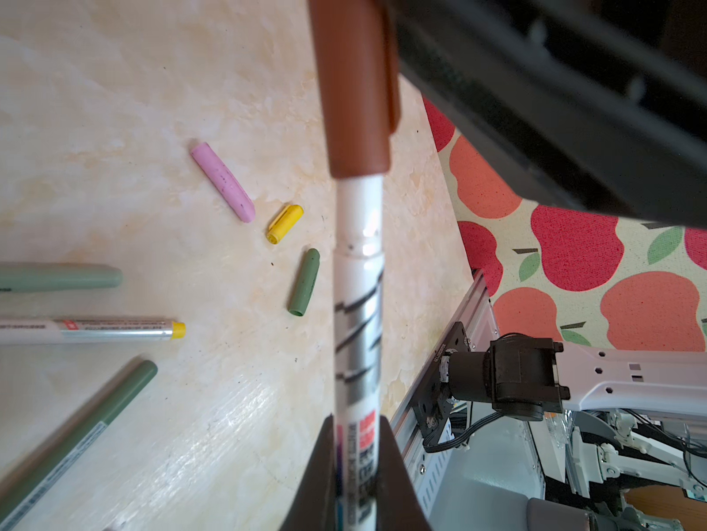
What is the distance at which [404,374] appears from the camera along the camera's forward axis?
1.208 ft

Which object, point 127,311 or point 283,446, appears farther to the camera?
point 283,446

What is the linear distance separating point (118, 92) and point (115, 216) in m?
0.073

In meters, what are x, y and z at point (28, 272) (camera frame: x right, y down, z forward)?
(-0.147, 0.003, 0.134)

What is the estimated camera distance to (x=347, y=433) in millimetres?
64

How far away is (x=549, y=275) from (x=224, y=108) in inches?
25.28

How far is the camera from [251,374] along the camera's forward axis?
216 mm

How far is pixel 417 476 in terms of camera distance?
0.351 metres

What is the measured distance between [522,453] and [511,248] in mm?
438

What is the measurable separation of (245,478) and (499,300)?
631 mm

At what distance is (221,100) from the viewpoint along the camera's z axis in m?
0.232

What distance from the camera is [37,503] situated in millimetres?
132

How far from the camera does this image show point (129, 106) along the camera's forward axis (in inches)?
7.19

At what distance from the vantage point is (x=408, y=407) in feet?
1.193

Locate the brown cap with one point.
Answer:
(356, 92)

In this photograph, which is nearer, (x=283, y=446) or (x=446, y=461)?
(x=283, y=446)

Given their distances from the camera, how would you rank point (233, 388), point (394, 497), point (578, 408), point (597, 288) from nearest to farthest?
point (394, 497) → point (233, 388) → point (578, 408) → point (597, 288)

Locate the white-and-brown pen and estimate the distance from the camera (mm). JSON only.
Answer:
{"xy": [359, 294], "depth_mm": 55}

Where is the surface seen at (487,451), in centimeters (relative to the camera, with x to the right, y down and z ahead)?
(23.5, 30.4, 52.7)
